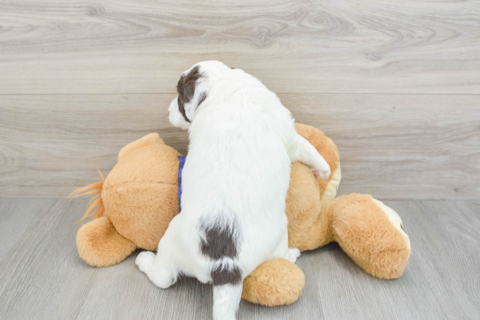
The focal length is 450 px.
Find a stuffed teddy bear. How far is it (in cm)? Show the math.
Position in the image: (307, 214)
Edges: (72, 194), (408, 238)
Apparent size = √((408 − 72)² + (238 − 194)²) = 339 px
Physical size ≈ 43.0 cm
Distance = focal length × physical size ÷ apparent size = 450 × 43.0 ÷ 339 = 57.1 cm
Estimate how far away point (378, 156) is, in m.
0.68
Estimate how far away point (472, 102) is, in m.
0.65
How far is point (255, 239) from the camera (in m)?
0.48
